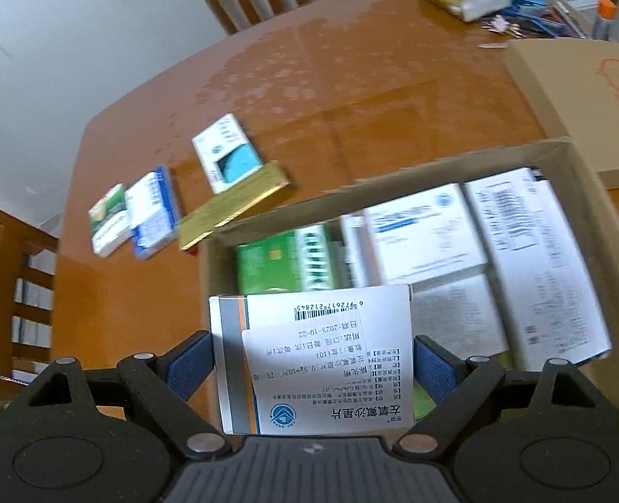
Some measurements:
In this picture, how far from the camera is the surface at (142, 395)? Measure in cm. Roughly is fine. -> Approx. 7 centimeters.
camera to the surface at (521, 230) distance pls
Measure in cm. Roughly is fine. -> Approx. 22 centimeters.
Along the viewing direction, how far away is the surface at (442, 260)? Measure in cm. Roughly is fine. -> Approx. 22 centimeters.
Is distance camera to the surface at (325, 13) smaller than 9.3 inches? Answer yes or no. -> No.
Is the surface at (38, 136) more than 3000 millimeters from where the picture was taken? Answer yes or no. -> No.
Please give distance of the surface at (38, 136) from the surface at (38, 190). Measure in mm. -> Approx. 401 millimeters.
